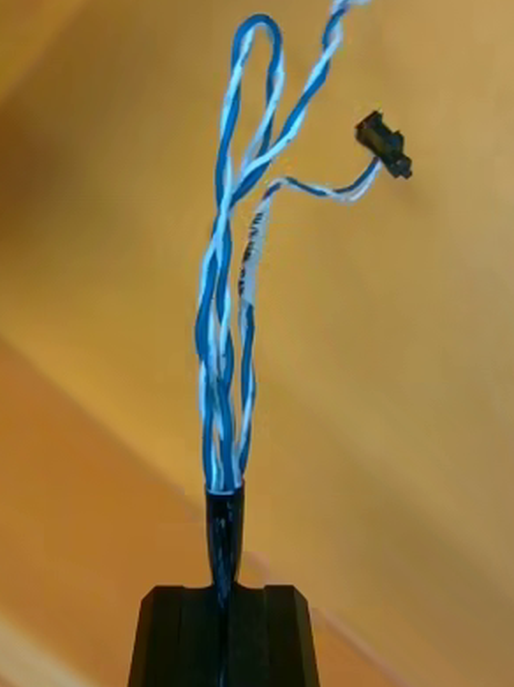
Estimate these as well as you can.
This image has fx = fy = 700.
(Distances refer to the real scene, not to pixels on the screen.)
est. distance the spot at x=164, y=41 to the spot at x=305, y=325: 7.8 cm
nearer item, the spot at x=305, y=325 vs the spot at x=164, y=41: the spot at x=164, y=41
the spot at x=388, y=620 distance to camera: 22.8 cm
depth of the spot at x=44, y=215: 17.2 cm
